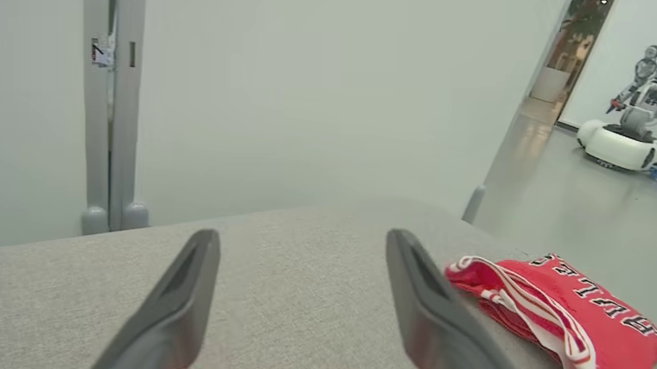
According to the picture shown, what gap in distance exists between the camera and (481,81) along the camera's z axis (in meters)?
1.14

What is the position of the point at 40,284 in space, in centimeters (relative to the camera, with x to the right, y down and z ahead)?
(-22.5, 7.8, 30.0)

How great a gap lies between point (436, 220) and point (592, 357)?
0.982ft

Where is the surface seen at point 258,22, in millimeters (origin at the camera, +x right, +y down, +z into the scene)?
(-113, -261, 691)

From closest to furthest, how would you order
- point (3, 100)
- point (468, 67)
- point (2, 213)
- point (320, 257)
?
point (320, 257)
point (3, 100)
point (2, 213)
point (468, 67)

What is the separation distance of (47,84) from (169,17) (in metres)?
0.19

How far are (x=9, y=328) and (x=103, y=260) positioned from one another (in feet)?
0.33

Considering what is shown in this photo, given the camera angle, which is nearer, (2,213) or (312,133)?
(2,213)

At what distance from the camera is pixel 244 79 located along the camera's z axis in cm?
71.7

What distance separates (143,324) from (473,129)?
1236 mm

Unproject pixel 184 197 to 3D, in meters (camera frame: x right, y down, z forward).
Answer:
(-0.260, 0.023, 0.743)

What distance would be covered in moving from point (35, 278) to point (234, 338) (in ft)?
0.55

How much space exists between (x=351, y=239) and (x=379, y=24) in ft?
1.69

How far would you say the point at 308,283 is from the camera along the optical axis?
0.39 m

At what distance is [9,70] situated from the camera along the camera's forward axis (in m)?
0.50

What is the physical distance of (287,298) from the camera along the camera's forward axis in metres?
0.36

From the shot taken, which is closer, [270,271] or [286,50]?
[270,271]

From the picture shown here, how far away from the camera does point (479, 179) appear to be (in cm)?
133.2

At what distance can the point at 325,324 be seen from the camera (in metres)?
0.34

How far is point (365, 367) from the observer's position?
311mm

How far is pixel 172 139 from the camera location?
0.68m

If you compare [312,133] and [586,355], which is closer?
[586,355]

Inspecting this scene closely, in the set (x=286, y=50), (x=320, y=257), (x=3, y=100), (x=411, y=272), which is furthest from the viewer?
(x=286, y=50)
